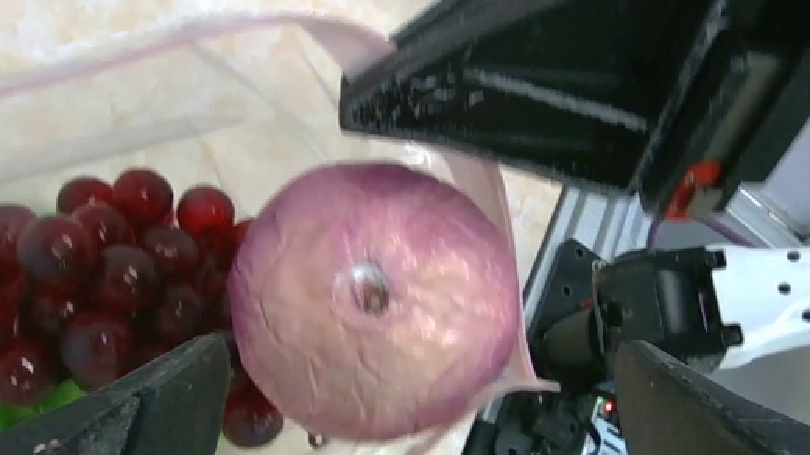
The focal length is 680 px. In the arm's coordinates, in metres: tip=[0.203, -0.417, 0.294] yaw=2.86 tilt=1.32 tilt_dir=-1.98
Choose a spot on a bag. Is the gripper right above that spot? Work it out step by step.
Bag: pixel (200, 103)
Going straight down, the gripper lands at: (385, 376)
Offset right in the image ≈ -0.034 m
Offset up in the image ≈ 0.243 m
Image right, in the arm's axes = (cos(yaw), sin(yaw)) = (cos(2.86), sin(2.86)) = (-0.961, 0.278)
Image up, in the arm's axes = (-sin(yaw), cos(yaw)) = (-0.278, -0.961)
Move = offset right × image right + offset up × image up = -0.034 × (-0.961, 0.278) + 0.243 × (-0.278, -0.961) = (-0.035, -0.243) m
New position = tip + move = (0.203, -0.417) + (-0.035, -0.243) = (0.168, -0.660) m
Distance to move = √((-0.035)² + (-0.243)²) = 0.246 m
Lined up (within 0.02 m)? 0.246 ≥ 0.02, so no
